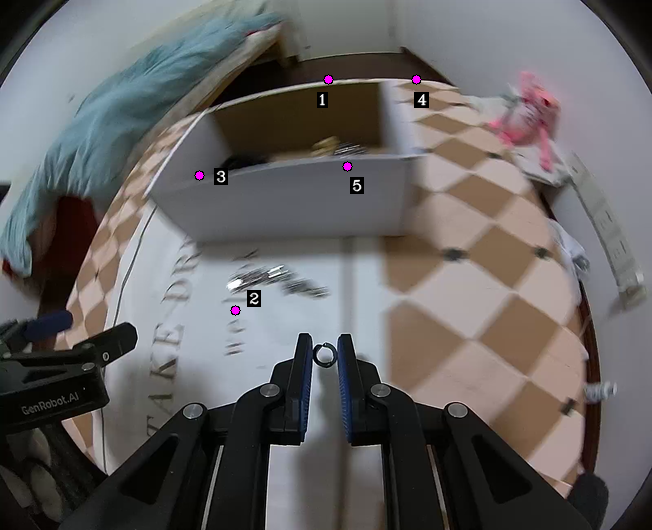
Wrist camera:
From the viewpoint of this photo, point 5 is 12 centimeters away.
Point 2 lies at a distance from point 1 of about 179 centimeters.
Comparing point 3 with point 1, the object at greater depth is point 1.
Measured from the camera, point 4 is 119 centimeters away.
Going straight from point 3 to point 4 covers 173 centimeters.
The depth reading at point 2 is 17 centimeters.
